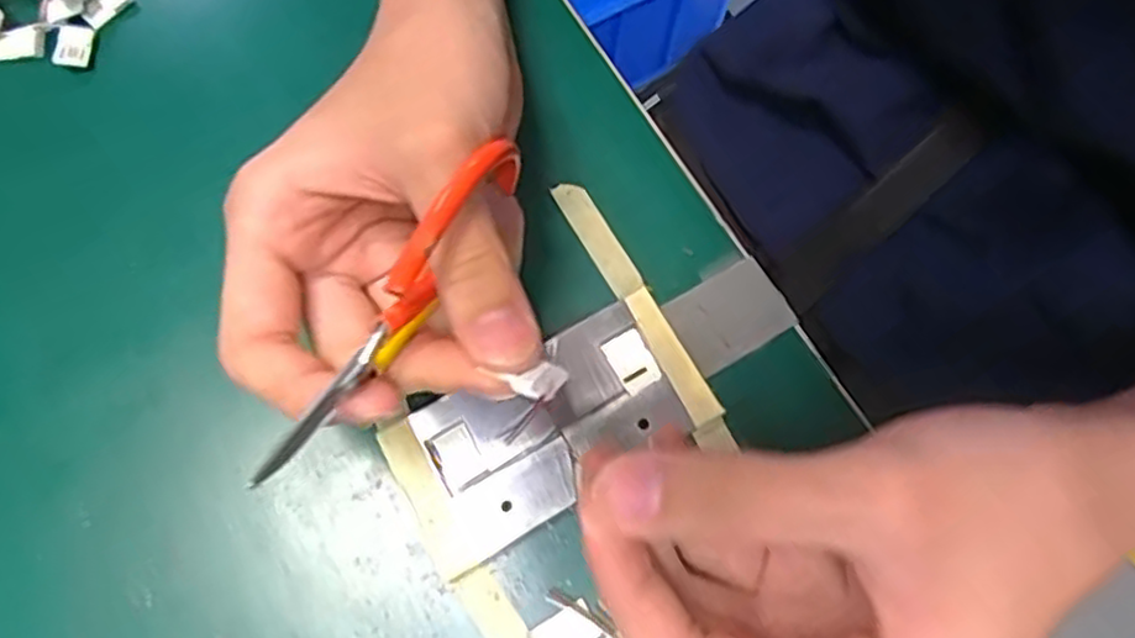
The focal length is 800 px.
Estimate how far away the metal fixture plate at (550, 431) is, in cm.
26.0
